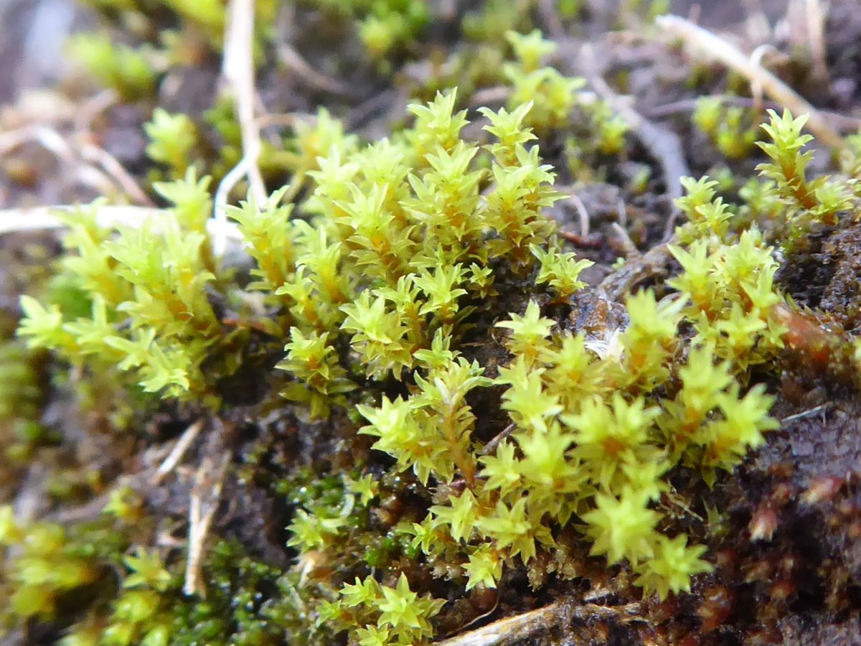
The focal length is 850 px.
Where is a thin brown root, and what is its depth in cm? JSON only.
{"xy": [750, 73], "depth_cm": 4.3}
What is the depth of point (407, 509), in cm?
3.5
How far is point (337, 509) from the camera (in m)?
0.035
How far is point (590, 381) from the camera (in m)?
0.031
